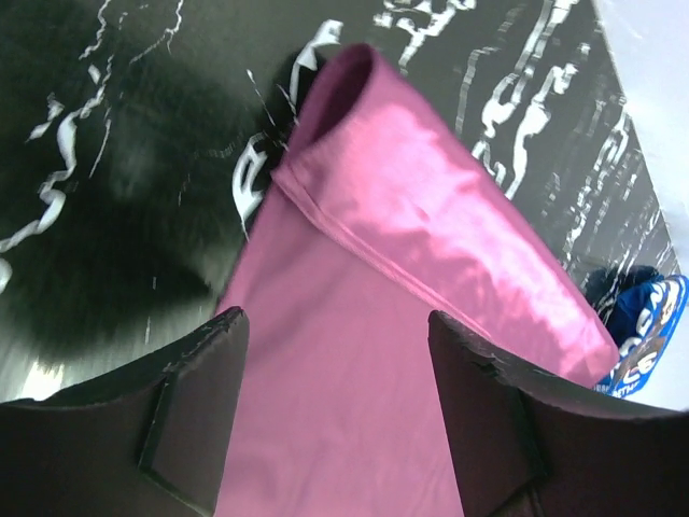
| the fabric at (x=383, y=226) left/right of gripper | right |
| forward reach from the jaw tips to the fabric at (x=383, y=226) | 5.9 cm |
